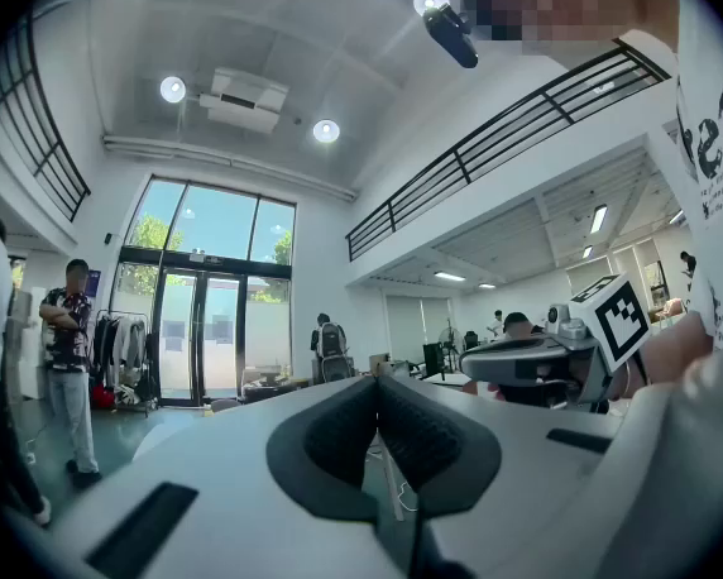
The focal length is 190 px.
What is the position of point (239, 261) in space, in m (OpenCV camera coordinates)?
(-2.769, -0.626, 3.952)

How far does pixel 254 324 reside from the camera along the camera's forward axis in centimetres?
391.3

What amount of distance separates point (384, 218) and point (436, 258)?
1.501 metres

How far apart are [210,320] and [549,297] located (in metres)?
9.948

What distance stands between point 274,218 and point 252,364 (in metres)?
3.652

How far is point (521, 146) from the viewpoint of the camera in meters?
1.833

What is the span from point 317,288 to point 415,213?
9.414ft

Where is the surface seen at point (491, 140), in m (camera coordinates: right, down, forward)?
(2.065, -2.423, 2.206)

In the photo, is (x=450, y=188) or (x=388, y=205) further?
(x=388, y=205)

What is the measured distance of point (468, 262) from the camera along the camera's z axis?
457.8cm

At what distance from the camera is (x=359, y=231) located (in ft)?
16.578

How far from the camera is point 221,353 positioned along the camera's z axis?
3407 mm

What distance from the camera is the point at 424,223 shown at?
3095 mm

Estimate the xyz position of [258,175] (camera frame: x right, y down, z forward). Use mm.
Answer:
(-2728, -2949, 4241)

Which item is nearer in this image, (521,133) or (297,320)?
(521,133)

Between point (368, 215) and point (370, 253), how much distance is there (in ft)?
3.896

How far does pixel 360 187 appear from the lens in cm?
522.0

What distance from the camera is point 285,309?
435.1 cm

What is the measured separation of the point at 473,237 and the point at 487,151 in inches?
63.19

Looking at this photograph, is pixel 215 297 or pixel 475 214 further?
pixel 215 297

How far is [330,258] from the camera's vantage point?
5.052m
